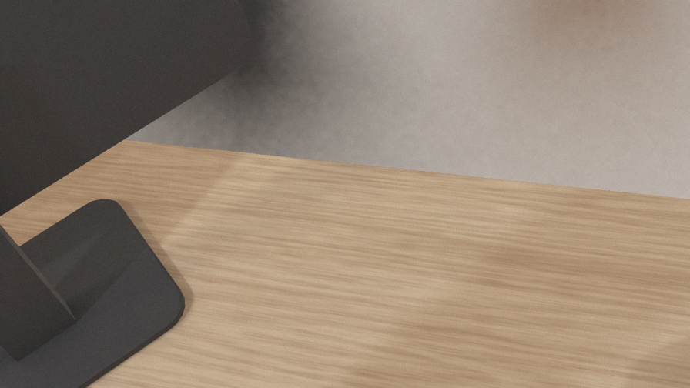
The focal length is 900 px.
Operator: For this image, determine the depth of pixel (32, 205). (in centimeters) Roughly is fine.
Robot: 84 cm
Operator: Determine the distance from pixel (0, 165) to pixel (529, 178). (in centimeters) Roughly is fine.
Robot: 111 cm
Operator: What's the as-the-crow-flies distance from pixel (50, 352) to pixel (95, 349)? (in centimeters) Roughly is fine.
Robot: 4 cm
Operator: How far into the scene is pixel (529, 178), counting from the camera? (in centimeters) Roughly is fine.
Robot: 159 cm
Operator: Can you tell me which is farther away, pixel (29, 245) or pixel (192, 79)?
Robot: Pixel (29, 245)
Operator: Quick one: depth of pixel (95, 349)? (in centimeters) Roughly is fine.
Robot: 71 cm
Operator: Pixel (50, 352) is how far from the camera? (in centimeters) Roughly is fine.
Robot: 72 cm
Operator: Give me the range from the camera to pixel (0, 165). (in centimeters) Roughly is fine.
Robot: 64 cm
